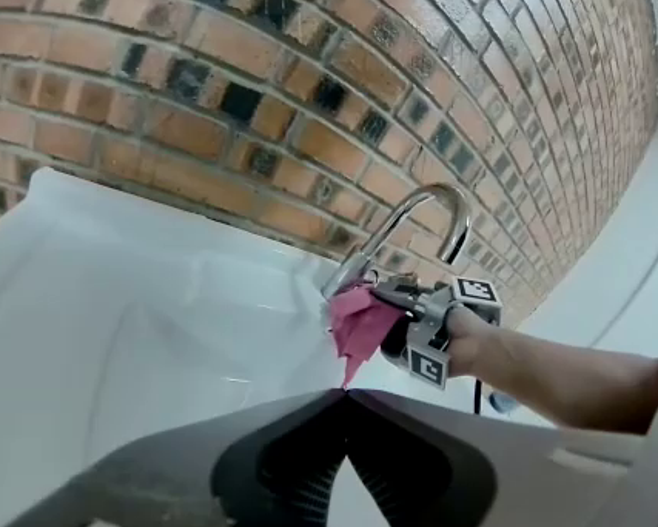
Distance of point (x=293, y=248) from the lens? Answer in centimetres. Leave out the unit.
41.0

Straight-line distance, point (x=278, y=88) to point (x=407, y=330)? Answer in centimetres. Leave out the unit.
36.7

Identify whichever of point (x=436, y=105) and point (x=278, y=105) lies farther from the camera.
point (x=436, y=105)

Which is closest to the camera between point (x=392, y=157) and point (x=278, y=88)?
point (x=278, y=88)

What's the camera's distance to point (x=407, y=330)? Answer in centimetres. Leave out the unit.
30.6

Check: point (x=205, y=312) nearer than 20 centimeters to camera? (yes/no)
No.

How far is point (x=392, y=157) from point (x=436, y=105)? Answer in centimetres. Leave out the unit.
11.6

